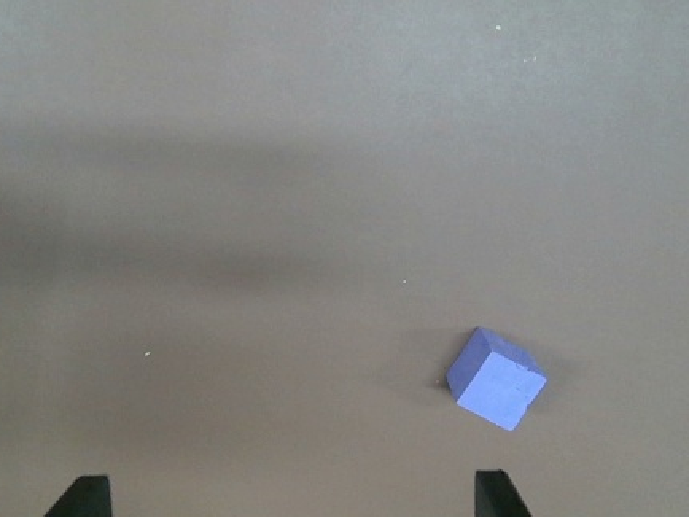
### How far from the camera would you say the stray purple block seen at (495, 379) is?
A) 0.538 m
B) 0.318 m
A) 0.538 m

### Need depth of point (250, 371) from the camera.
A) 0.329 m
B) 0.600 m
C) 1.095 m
B) 0.600 m

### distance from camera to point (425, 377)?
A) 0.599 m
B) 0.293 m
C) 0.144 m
A) 0.599 m

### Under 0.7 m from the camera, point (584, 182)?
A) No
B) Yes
B) Yes

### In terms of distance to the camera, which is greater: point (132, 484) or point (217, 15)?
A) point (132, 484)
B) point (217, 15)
A) point (132, 484)

